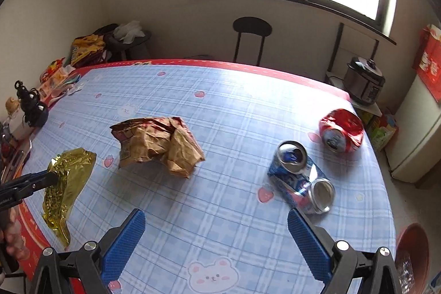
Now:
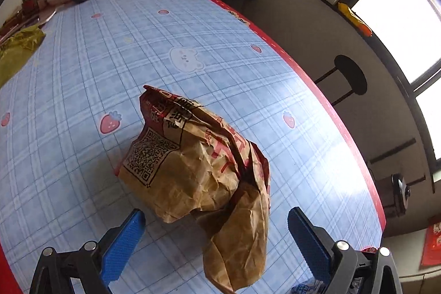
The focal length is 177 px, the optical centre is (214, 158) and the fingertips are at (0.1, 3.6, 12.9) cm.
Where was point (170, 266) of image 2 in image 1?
[170, 200]
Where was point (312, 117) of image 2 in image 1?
[217, 81]
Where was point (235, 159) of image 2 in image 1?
[161, 126]
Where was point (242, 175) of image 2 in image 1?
[170, 130]
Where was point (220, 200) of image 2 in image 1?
[164, 145]
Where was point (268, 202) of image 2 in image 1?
[185, 130]
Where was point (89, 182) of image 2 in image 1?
[112, 190]
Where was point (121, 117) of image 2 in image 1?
[112, 155]
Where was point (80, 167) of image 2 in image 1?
[105, 187]
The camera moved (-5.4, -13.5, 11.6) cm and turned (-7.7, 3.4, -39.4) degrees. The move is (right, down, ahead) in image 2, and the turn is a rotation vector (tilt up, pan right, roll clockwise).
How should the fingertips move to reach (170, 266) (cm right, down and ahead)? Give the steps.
Match in image 1: (170, 200)
Lens distortion: too large to triangulate
Estimated depth ≈ 14.2 cm
Right of the camera ≈ -4.2 cm
Down from the camera ≈ 10.4 cm
From the fingertips = (right, down, depth) - fingertips = (-4.2, 10.4, 14.2) - (0.1, 3.6, 12.9) = (-4.3, 6.8, 1.3) cm
Is that point where the fingertips would close? no
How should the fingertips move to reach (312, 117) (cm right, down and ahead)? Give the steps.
Match in image 1: (217, 81)
Lens distortion: too large to triangulate
Estimated depth ≈ 28.7 cm
Right of the camera ≈ 18.2 cm
Down from the camera ≈ -7.6 cm
From the fingertips = (right, down, depth) - fingertips = (18.2, -7.6, 28.7) - (0.1, 3.6, 12.9) = (18.1, -11.2, 15.8) cm
Is that point where the fingertips would close? no
